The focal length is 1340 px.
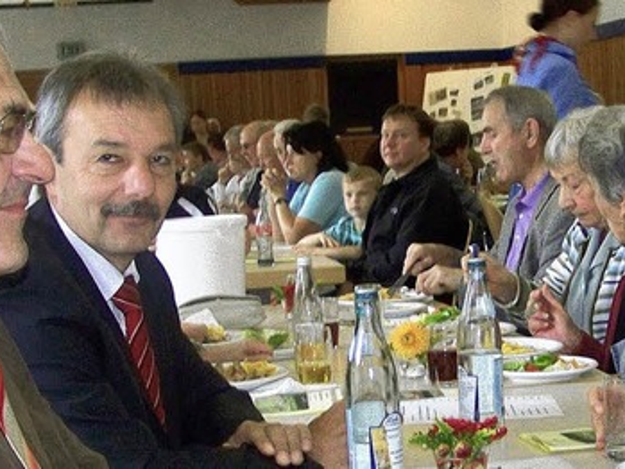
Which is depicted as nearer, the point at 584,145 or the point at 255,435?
the point at 255,435

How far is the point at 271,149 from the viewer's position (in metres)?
8.48

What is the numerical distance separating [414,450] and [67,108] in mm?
871

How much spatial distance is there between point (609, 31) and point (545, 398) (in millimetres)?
11178

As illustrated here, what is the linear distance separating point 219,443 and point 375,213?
12.3 feet

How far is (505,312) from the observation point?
3.89 m

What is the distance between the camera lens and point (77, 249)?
8.11ft

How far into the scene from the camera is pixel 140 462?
82.3 inches

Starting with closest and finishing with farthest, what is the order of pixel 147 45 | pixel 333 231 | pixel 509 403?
1. pixel 509 403
2. pixel 333 231
3. pixel 147 45

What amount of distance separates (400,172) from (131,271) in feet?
12.7

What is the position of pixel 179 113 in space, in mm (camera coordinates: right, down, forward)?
(-260, -238, 2650)

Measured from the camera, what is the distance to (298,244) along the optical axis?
709cm

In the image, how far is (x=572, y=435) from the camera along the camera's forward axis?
2.27 metres

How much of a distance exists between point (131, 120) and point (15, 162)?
92cm

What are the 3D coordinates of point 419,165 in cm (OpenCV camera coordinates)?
(49, -32, 614)

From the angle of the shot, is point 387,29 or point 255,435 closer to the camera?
point 255,435

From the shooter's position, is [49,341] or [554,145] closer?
[49,341]

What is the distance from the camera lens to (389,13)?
16.5 metres

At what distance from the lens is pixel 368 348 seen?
2178 millimetres

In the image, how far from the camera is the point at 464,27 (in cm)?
1669

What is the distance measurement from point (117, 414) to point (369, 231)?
4205 mm

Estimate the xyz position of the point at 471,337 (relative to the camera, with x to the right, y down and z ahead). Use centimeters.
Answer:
(33, 21, 276)

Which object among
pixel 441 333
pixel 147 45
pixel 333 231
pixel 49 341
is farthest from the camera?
pixel 147 45
